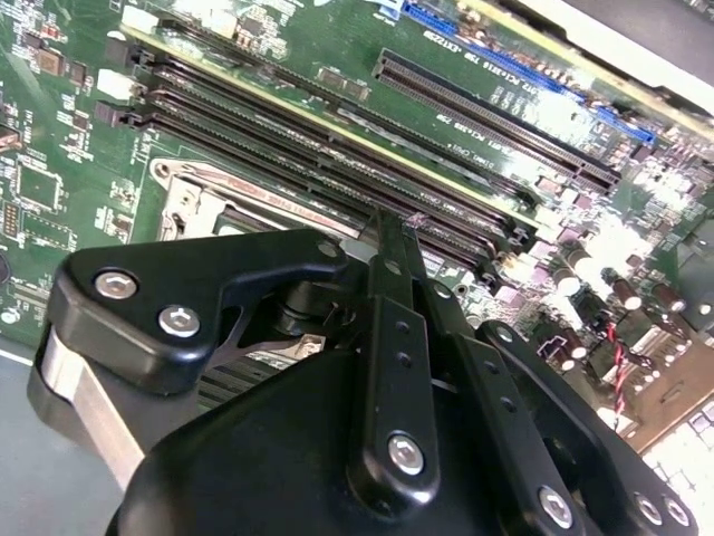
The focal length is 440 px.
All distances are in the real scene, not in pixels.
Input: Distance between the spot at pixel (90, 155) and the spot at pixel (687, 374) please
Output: about 24.0 centimeters
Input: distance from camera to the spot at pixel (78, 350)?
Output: about 7.0 centimeters
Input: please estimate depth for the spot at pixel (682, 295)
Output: about 17.3 centimeters
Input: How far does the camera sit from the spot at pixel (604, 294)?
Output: about 17.9 centimeters
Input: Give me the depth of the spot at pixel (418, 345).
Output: about 8.8 centimeters
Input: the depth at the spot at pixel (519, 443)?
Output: about 7.4 centimeters
